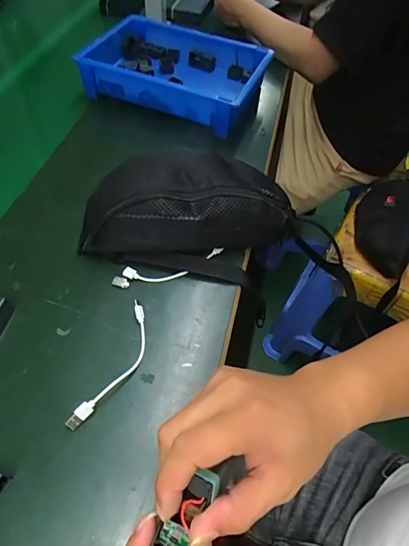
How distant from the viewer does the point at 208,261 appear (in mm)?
463

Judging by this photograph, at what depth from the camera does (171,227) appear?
437 millimetres

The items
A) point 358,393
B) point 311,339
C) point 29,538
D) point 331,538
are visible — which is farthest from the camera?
point 311,339

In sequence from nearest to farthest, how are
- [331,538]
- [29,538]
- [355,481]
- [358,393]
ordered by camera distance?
1. [358,393]
2. [29,538]
3. [331,538]
4. [355,481]

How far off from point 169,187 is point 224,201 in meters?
0.067

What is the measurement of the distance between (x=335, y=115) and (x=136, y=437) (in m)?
0.887

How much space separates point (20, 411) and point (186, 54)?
2.183 ft

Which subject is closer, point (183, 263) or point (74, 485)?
point (74, 485)

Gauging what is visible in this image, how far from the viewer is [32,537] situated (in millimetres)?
304

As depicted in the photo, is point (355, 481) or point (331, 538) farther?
point (355, 481)

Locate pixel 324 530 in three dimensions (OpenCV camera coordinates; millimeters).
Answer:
(130, 280, 398)

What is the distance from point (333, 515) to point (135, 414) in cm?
25.5

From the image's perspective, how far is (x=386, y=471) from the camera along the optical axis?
1.474ft

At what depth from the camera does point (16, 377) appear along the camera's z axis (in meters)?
0.374

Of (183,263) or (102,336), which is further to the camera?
(183,263)

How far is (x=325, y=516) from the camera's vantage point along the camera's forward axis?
409mm

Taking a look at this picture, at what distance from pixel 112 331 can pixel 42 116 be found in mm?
942

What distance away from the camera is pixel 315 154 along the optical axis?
36.36 inches

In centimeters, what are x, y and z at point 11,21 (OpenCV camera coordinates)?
(-55.9, -72.6, 106.1)

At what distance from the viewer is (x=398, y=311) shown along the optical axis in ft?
2.661

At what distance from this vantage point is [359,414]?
0.897ft

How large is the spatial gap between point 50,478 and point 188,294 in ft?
0.757

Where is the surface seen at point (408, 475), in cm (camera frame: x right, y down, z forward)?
(23.8, 23.6, 42.9)
